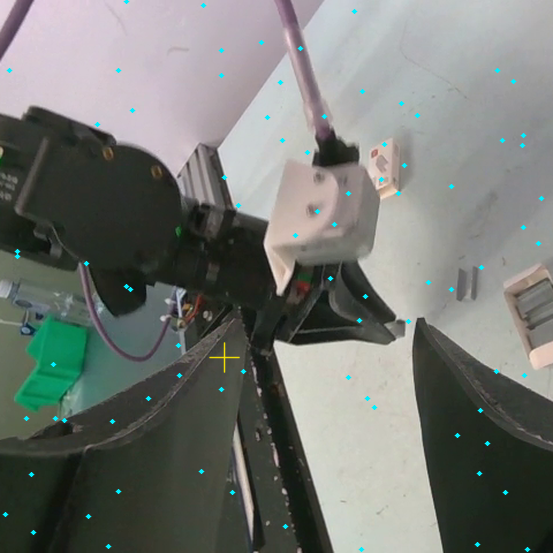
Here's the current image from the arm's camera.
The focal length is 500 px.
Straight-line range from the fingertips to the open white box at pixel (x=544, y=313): 22.3 centimeters.
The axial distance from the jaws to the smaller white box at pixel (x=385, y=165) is 29.7 centimeters.
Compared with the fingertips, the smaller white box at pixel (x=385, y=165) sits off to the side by 5.2 centimeters to the right.
